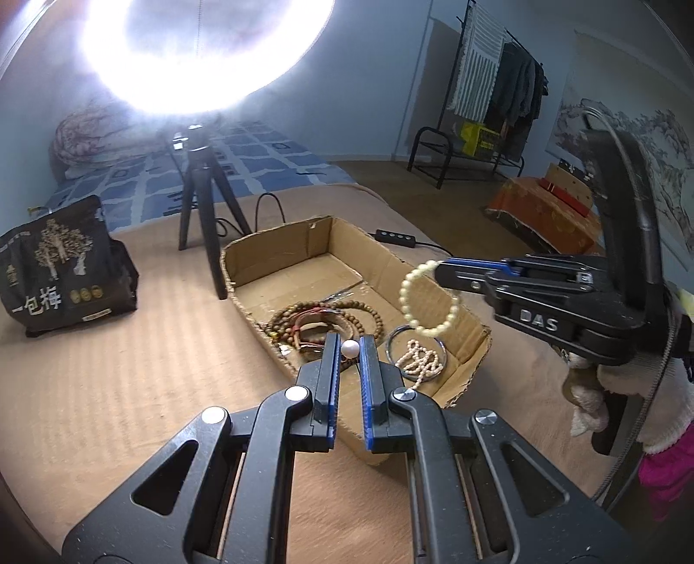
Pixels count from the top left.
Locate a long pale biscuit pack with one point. This image doesn't seem to have a long pale biscuit pack in it.
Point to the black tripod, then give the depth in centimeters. [204, 208], 26.6 centimeters
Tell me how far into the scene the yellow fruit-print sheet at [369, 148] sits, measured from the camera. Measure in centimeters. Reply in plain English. I don't see any yellow fruit-print sheet in this image.
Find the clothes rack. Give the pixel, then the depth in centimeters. [499, 87], 148.3 centimeters
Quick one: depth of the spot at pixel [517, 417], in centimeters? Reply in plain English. Along the camera's viewing axis, the spot at pixel [517, 417] is 22.7 centimeters out.
